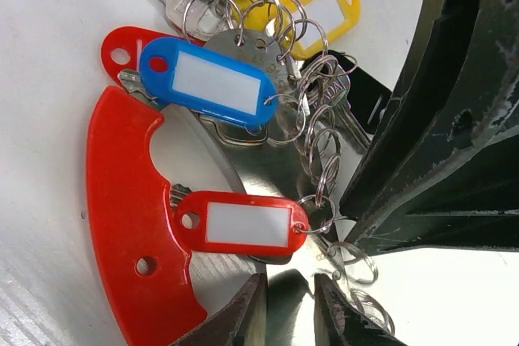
Operator: What's the approach distance from the fingertips to the silvery metal plate at x=269, y=183?
Robot: 2.9 cm
Operator: lateral delta fingertips to the silvery metal plate at x=269, y=183
Robot: left by 0.7 cm
Operator: State the lateral offset of the red plastic crescent at x=129, y=233 with respect to the gripper tips.
Robot: left by 5.1 cm
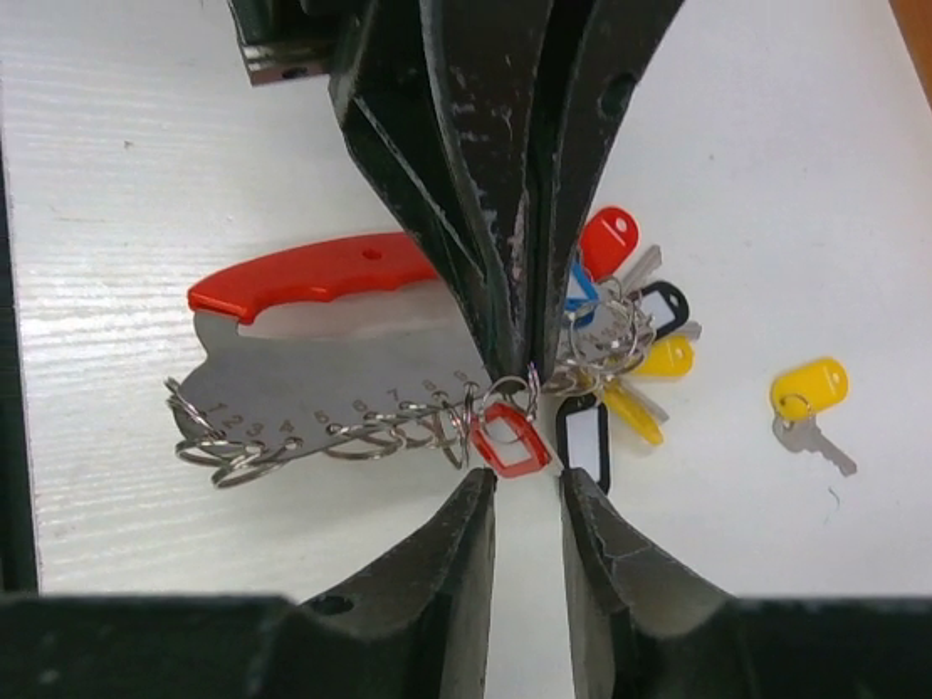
Operator: What's the approach distance from the fingertips to the red oval tag?
Robot: 2.6 cm
Operator: lateral delta fingertips to the red handle
Robot: left by 6.8 cm
Operator: State the lateral offset of the red oval tag with respect to the gripper tips.
Robot: left by 0.6 cm
